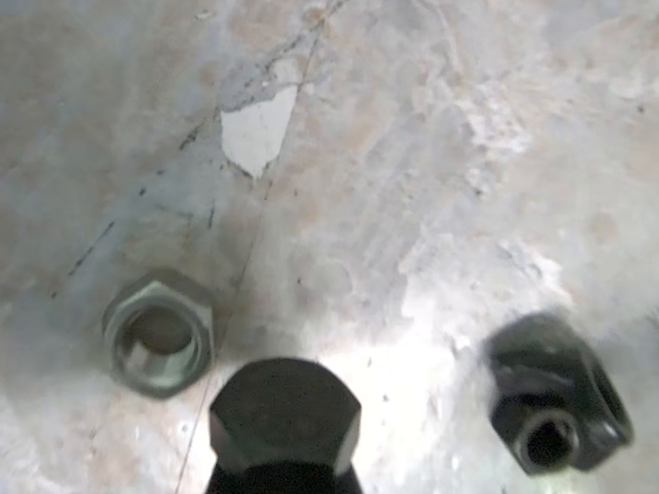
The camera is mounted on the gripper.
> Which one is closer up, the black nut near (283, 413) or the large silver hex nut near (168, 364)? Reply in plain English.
It's the black nut.
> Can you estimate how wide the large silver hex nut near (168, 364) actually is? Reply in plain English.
I'd say 2.3 cm.
